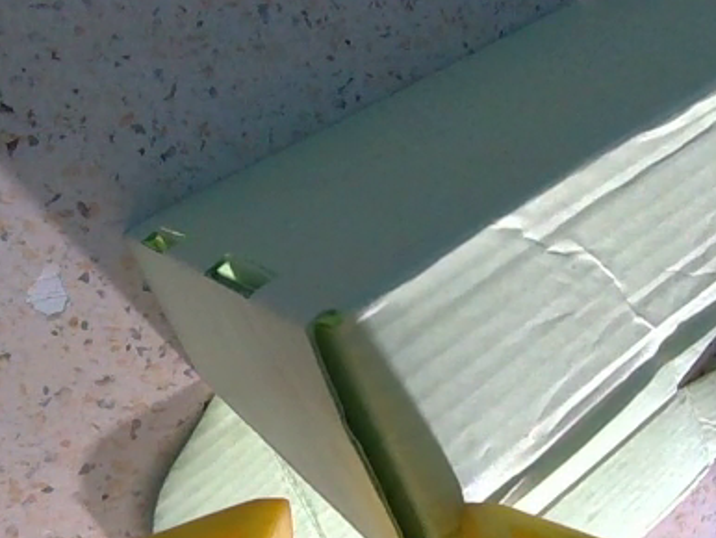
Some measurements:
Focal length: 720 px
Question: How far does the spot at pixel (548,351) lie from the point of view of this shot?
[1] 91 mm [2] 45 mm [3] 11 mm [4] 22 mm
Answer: 1

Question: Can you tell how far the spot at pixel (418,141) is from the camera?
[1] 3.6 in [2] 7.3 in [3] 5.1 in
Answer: 3

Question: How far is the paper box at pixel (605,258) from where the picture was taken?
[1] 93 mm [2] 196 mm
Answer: 1

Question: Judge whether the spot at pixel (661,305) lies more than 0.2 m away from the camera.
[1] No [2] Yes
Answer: 1

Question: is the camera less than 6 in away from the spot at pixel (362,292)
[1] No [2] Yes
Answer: 2

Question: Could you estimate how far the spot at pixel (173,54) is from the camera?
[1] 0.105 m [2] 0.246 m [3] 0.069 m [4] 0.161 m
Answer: 4

